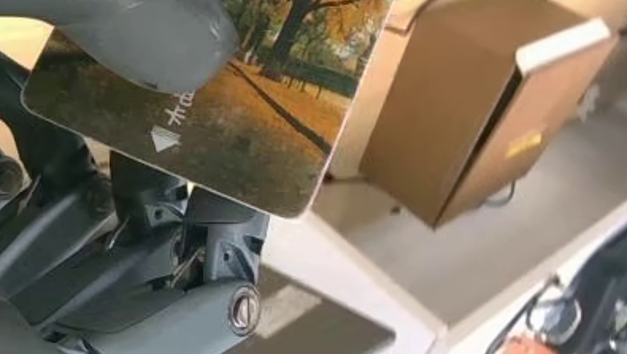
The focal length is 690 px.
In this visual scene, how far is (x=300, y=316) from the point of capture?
44.6 cm

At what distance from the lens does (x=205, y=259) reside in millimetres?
135

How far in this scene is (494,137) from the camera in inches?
26.72

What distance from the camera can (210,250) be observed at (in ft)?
0.444

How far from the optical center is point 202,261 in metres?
0.135

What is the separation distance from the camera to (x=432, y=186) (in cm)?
73.7

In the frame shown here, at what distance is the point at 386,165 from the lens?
2.558 ft

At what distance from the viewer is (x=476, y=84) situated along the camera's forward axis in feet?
2.149

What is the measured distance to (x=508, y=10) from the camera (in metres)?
0.711

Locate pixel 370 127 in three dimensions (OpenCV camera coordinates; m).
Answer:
(0.059, -0.055, 0.773)
